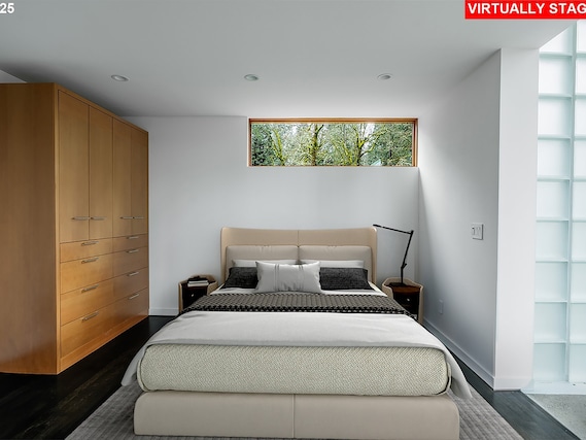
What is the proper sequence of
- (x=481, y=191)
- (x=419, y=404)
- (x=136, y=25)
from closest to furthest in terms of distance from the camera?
(x=419, y=404), (x=136, y=25), (x=481, y=191)

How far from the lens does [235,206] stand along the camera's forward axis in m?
4.49

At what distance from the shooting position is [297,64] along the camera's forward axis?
2.90m

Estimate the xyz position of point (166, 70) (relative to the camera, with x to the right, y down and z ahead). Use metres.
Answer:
(-1.04, -1.22, 3.05)

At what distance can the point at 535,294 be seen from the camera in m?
2.73

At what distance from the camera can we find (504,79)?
263 centimetres

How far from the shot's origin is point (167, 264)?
179 inches

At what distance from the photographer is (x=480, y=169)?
291 cm

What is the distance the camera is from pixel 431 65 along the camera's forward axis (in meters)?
2.90

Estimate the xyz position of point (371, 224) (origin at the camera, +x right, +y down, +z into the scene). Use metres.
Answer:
(0.95, 0.05, 4.48)

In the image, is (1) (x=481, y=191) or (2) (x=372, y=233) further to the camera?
(2) (x=372, y=233)

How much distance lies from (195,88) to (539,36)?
273 cm

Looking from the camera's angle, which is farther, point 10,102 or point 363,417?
point 10,102

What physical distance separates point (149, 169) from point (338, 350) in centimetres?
345

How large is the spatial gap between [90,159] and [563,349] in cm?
418

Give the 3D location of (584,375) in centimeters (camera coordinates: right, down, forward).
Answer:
(217, 116, 274)

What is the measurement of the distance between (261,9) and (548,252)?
261 cm

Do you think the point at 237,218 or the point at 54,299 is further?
the point at 237,218

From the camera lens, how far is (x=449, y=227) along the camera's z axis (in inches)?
139

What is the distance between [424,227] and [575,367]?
191cm

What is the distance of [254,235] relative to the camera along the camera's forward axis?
14.5 feet

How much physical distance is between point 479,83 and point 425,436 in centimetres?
257

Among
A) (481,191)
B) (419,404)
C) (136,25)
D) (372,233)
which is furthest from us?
(372,233)
